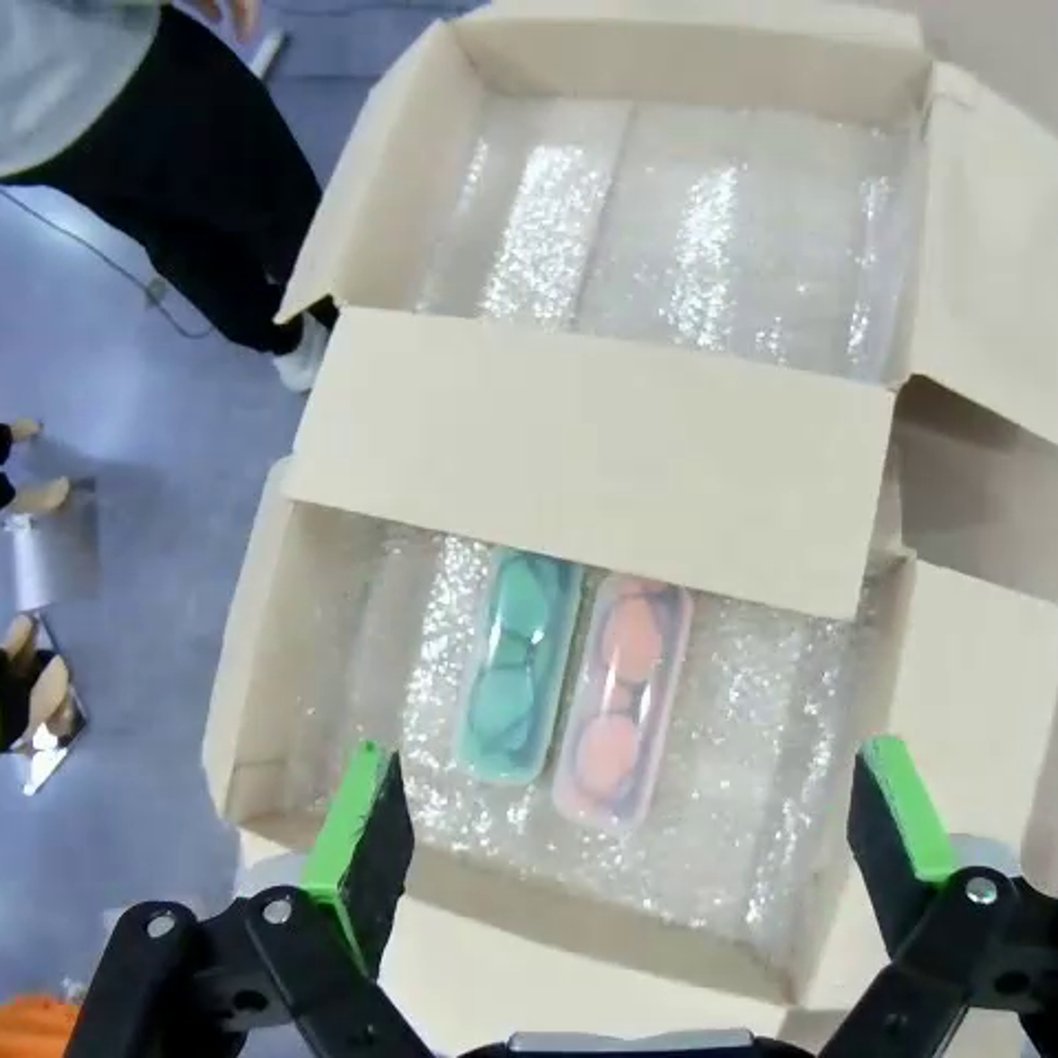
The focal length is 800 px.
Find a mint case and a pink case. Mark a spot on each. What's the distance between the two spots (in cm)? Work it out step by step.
Mint case: pixel (516, 666), depth ~ 50.5 cm
Pink case: pixel (629, 697), depth ~ 50.8 cm
Difference across the image ~ 7.5 cm
Depth difference = 50.8 - 50.5 = 0.3 cm
Distance = sqrt(difference across the image**2 + depth difference**2) = sqrt(7.5**2 + 0.3**2) = 7.5 cm
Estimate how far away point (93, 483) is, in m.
1.741
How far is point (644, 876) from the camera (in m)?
0.487
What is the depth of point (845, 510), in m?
0.398
